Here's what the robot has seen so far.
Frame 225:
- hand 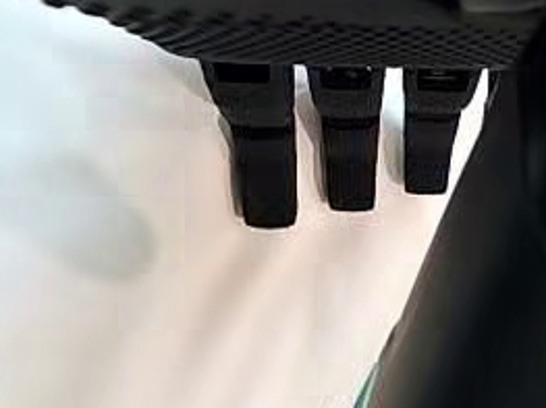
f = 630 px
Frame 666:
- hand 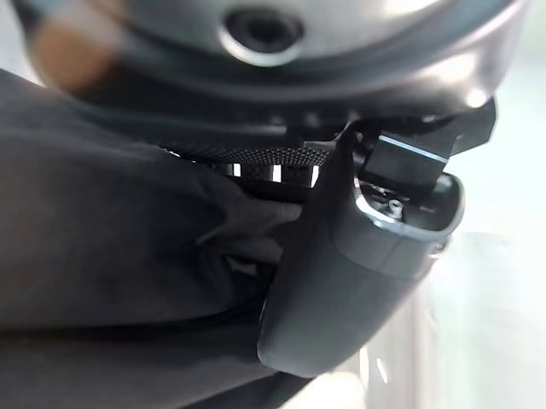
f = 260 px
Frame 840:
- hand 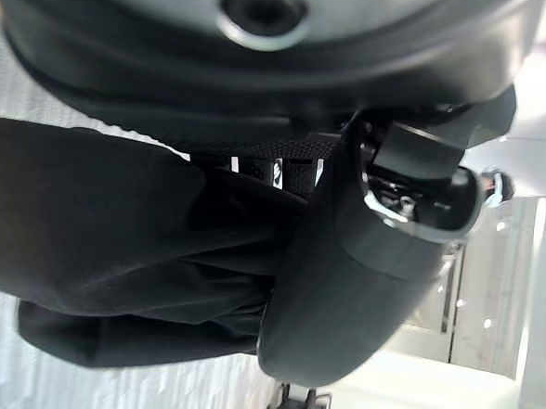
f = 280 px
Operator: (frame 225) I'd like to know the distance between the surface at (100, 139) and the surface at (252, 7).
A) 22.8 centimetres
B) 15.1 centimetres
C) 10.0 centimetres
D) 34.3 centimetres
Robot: C
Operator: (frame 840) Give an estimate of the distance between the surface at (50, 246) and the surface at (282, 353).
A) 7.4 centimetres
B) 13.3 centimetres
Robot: A
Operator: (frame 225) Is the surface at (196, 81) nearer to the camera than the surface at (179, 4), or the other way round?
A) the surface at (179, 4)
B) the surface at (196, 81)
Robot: A
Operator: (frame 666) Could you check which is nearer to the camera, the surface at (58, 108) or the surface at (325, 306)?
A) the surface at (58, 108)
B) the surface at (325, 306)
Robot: B
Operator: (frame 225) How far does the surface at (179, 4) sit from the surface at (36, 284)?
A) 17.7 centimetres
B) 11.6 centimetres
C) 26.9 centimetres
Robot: B
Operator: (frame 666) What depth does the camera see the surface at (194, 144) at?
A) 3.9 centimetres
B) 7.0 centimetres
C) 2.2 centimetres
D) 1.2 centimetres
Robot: B
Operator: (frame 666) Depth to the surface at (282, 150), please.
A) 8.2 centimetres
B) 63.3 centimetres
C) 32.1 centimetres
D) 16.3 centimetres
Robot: A
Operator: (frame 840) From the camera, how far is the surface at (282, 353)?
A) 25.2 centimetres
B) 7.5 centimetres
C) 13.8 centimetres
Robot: B
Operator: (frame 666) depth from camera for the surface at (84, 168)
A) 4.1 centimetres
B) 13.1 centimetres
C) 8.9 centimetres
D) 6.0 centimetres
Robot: C
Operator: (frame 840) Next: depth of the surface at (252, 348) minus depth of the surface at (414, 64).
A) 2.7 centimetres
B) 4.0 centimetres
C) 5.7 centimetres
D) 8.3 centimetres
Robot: C
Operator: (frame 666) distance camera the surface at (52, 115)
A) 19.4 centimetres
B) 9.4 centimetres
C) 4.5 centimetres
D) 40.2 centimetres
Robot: B
